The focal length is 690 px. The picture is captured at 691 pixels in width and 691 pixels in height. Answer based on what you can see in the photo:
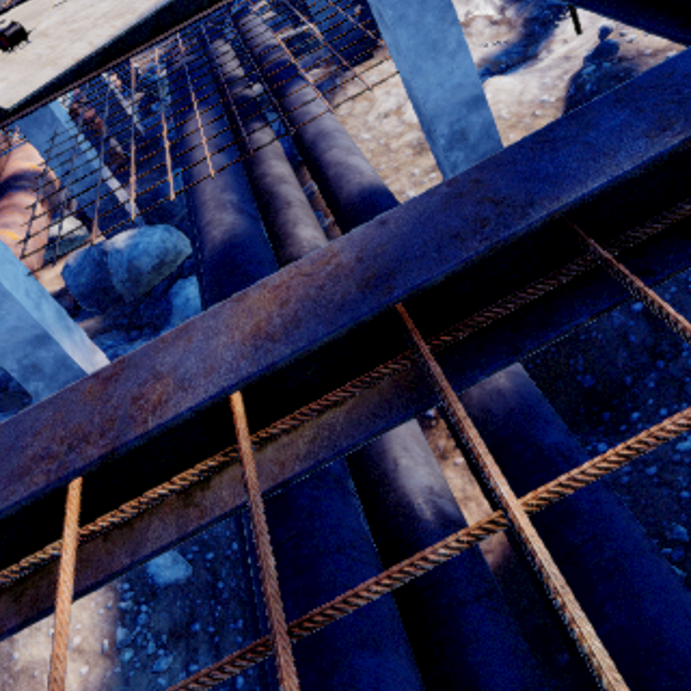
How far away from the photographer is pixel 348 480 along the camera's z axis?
14.0ft

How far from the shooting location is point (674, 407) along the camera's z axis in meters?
5.36

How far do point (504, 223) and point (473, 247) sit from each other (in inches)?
3.7

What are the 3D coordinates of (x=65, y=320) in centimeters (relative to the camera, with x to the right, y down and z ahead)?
(-303, -32, 748)

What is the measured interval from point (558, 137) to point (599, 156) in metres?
0.16

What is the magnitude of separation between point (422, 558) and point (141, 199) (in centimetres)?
1330

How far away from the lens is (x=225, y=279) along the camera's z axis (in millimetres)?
5700

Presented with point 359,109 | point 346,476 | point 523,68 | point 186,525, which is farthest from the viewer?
point 359,109

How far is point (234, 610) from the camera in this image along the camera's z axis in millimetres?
7162

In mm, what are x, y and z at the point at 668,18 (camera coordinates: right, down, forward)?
(1264, -1280, 2536)

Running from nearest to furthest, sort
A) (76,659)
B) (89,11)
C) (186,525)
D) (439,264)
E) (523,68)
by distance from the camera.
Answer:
(439,264), (186,525), (89,11), (76,659), (523,68)

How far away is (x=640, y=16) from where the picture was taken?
2.63 meters

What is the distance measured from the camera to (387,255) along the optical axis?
1.69 meters

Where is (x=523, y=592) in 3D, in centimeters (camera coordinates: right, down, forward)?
(119, 158, 508)

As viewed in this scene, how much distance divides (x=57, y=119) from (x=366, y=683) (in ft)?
32.2

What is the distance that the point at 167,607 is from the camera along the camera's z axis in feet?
23.5

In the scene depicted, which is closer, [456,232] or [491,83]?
[456,232]

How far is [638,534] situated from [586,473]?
2953 mm

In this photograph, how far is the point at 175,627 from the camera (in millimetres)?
7079

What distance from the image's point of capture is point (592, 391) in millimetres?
6016

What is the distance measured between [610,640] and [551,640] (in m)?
1.29

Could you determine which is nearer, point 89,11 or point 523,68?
point 89,11

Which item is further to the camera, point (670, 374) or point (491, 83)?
point (491, 83)
